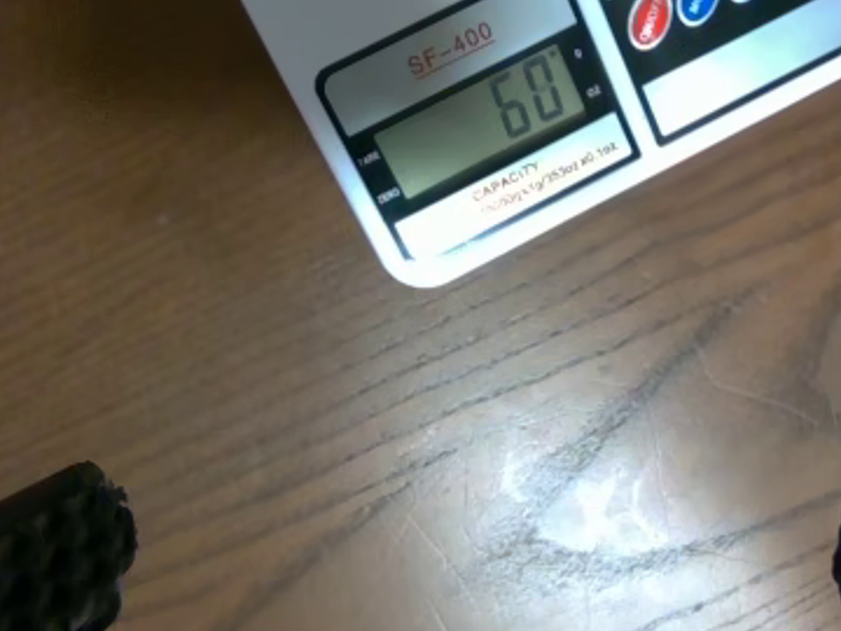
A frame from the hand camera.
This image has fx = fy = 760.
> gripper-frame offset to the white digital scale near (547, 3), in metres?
It's 0.013 metres right, 0.045 metres up and 0.125 metres forward.
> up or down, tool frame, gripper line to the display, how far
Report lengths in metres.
The display is 0.021 metres up.
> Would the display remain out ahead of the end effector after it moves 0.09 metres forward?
yep
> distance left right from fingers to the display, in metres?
My estimate is 0.006 metres right.
